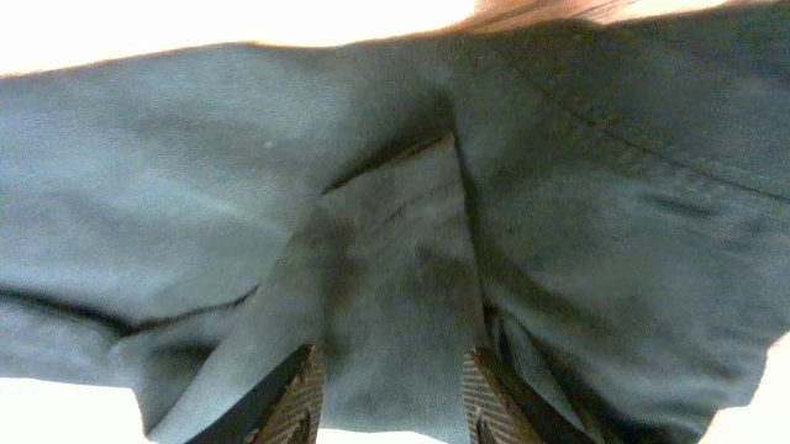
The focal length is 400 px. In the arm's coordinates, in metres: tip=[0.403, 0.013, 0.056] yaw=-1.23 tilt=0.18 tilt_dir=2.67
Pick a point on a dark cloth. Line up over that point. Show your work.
Dark cloth: pixel (577, 246)
Spot straight below the gripper: (406, 272)
Gap right in the image ≈ 0.050 m
Gap up in the image ≈ 0.010 m
Image right, in the arm's axes = (cos(yaw), sin(yaw)) = (cos(-1.23), sin(-1.23)) = (0.334, -0.942)
Image up, in the arm's axes = (-sin(yaw), cos(yaw)) = (0.942, 0.334)
Move = gap right × image right + gap up × image up = 0.050 × (0.334, -0.942) + 0.010 × (0.942, 0.334) = (0.026, -0.044) m
Goal = tip + move = (0.403, 0.013) + (0.026, -0.044) = (0.429, -0.031) m
Distance to move = √(0.026² + (-0.044)²) = 0.051 m
Already lined up (within 0.02 m)? 0.051 ≥ 0.02, so no
